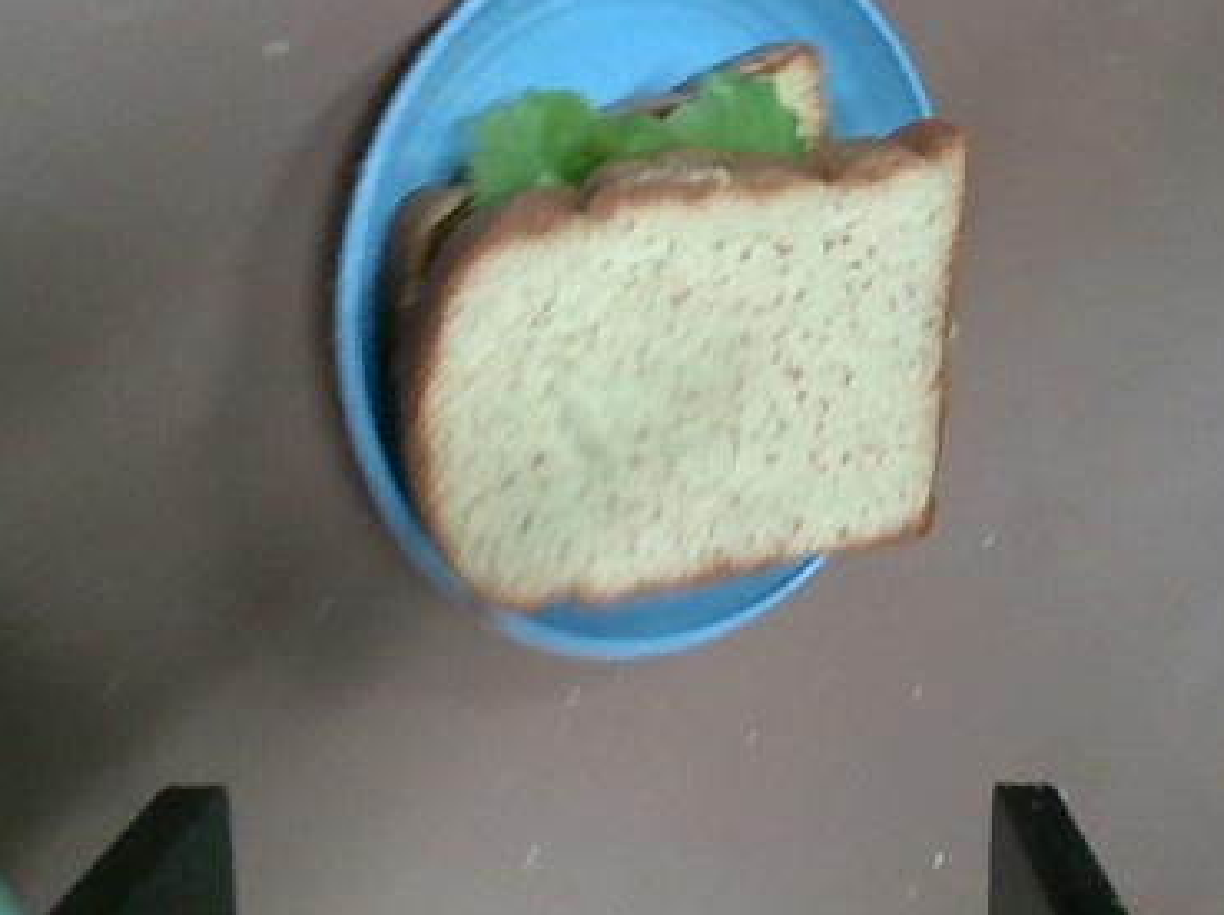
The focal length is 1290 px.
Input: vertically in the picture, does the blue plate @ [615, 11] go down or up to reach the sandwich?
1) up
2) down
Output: 2)
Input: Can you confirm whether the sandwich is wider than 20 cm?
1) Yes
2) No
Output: 2)
